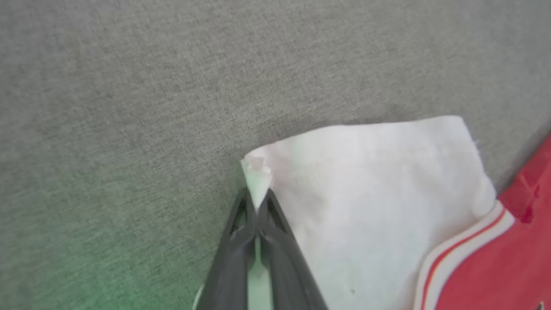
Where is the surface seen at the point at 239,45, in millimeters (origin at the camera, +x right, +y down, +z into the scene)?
(-17, -52, 118)

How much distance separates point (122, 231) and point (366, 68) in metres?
0.15

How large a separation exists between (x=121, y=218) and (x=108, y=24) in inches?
3.13

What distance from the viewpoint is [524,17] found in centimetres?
22.3

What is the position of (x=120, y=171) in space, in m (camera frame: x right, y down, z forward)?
(-0.061, 0.006, 0.095)

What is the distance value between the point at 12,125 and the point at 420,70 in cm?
20.7

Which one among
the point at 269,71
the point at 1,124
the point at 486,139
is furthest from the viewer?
the point at 486,139

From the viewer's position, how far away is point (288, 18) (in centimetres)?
13.0

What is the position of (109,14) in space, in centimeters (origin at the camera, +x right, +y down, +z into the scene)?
(-6.9, -5.9, 9.8)

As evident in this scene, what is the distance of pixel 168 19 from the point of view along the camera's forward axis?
0.350 ft

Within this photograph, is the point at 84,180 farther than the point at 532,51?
No

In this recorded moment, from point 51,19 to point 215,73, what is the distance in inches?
2.65

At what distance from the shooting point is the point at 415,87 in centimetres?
15.8

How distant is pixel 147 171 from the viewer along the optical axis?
0.10 meters

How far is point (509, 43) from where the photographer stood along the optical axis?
0.677ft

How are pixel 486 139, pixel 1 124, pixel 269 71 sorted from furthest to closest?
1. pixel 486 139
2. pixel 269 71
3. pixel 1 124

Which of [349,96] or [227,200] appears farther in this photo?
[349,96]

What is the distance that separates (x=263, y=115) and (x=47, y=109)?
3.43 inches

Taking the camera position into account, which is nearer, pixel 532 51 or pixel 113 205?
pixel 113 205

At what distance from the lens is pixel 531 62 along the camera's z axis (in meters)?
0.22

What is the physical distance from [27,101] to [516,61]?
318 millimetres

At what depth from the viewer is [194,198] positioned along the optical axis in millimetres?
104

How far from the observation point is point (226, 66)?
11.5 cm
